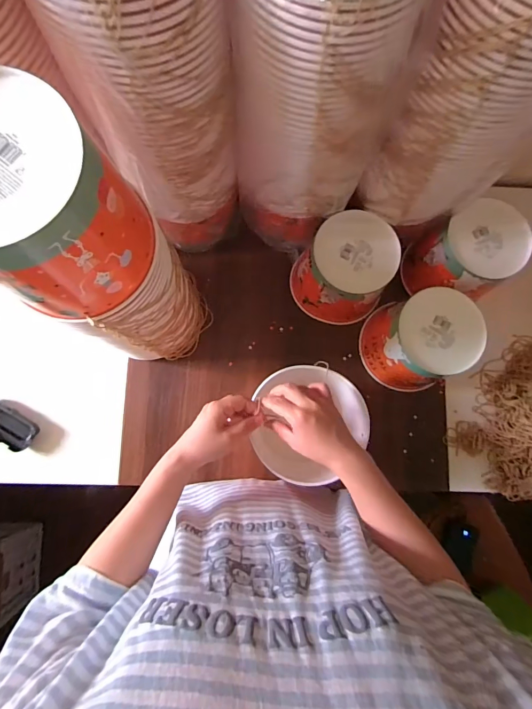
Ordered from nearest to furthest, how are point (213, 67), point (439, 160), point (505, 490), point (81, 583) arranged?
1. point (213, 67)
2. point (81, 583)
3. point (439, 160)
4. point (505, 490)

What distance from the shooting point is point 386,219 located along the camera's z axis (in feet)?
1.79

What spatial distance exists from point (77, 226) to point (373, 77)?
27.9cm

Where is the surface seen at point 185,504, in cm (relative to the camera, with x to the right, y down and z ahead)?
(-11.7, 21.7, 53.5)

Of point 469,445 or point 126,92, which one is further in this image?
point 469,445

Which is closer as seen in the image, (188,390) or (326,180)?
(326,180)

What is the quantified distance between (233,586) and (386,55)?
17.96 inches

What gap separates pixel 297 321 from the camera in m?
0.67

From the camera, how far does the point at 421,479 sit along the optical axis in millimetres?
646

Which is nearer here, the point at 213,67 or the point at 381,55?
the point at 381,55

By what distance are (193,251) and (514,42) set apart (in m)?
0.49

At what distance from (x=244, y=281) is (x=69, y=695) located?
0.57 m

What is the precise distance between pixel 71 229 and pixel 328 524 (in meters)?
0.40

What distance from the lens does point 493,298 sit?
706 millimetres

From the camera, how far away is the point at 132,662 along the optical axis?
24.0cm

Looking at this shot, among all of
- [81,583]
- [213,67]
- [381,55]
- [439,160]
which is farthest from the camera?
[439,160]

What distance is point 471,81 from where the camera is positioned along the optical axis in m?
0.32

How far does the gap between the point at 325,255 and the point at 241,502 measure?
1.209ft

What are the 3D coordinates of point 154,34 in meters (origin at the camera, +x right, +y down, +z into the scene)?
(-0.085, -0.244, 0.281)

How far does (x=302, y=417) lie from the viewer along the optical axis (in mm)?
435

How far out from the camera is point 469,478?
0.66 metres

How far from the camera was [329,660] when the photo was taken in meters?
0.24

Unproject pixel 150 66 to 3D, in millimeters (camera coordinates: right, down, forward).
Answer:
(-94, -236, 302)
